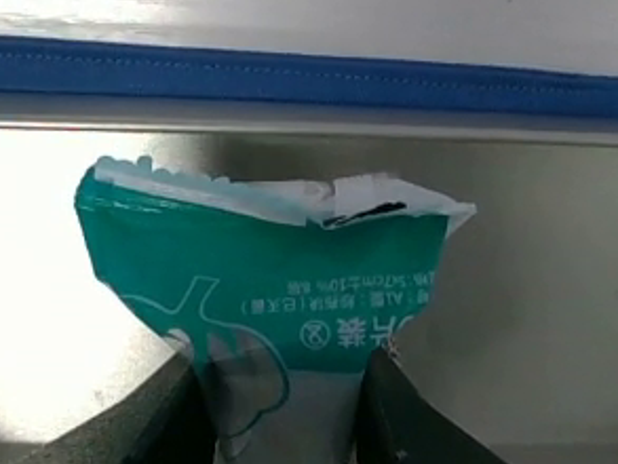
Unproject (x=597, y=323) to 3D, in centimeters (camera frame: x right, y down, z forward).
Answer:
(6.3, 2.0, 17.8)

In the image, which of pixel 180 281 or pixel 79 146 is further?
pixel 79 146

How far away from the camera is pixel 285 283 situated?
0.120 m

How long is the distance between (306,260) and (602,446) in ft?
0.345

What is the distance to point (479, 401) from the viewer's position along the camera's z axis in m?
0.181

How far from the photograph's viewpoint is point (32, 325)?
0.556 ft

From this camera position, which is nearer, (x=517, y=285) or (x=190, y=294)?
(x=190, y=294)

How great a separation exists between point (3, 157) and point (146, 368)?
0.169ft

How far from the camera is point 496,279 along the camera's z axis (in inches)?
6.84

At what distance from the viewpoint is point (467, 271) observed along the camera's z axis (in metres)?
0.172

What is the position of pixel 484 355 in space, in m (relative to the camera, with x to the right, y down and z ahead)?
(0.038, 0.027, 0.178)

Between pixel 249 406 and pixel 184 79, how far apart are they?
0.065 meters

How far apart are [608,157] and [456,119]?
1.33 inches

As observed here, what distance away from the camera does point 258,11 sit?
15.6 centimetres

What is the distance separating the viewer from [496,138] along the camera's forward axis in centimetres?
15.8

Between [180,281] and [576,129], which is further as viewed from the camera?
[576,129]

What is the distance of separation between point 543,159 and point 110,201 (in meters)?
0.093

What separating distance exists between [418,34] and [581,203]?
0.049 metres

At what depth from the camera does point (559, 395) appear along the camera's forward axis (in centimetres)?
18.2

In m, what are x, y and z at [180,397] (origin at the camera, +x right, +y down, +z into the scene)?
(-0.017, 0.022, 0.109)

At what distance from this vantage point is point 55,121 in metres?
0.149
